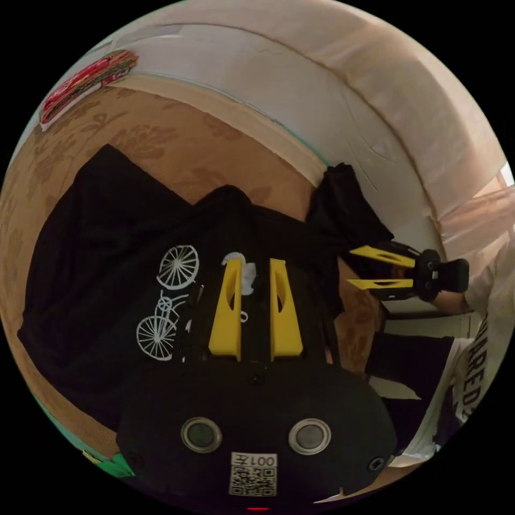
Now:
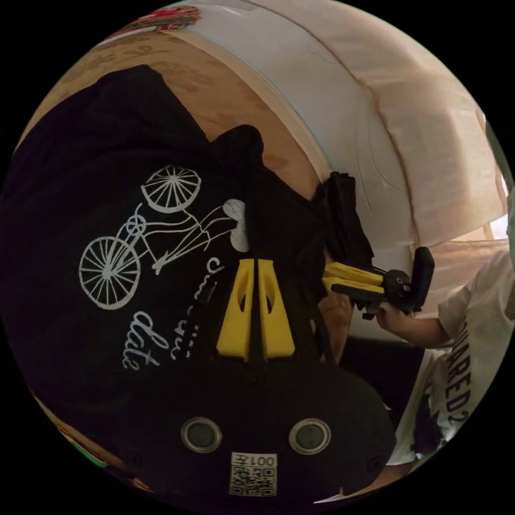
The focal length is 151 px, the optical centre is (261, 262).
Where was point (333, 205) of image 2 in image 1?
[332, 209]
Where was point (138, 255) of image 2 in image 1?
[174, 323]
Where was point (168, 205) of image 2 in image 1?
[181, 282]
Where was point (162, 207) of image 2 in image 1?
[177, 285]
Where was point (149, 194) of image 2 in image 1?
[165, 282]
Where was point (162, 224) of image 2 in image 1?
[182, 297]
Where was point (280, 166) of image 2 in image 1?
[264, 197]
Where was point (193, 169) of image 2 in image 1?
[189, 244]
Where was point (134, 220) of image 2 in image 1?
[162, 301]
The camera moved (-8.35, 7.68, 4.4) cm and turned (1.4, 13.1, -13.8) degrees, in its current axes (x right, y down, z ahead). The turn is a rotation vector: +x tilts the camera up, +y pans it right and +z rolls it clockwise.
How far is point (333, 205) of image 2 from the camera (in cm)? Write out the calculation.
Match in image 1: (332, 209)
Lens distortion: too large to triangulate
Estimated depth ~ 45.3 cm
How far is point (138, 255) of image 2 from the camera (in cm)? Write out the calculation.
Match in image 1: (174, 323)
Lens distortion: too large to triangulate
Estimated depth ~ 14.5 cm
